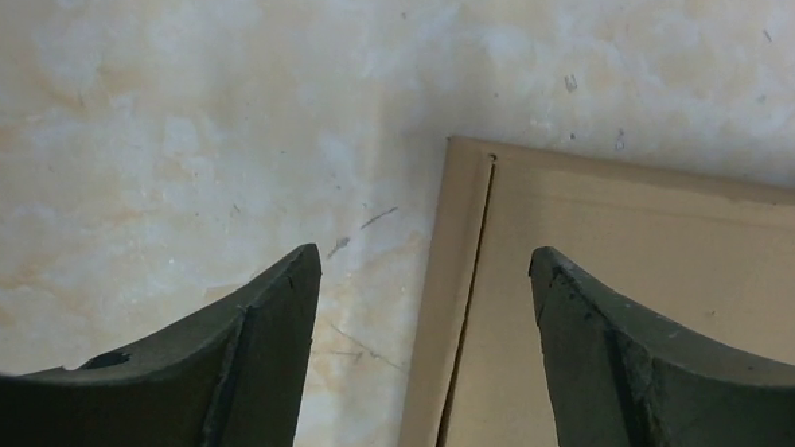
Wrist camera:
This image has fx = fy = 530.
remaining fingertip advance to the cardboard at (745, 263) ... 31 millimetres
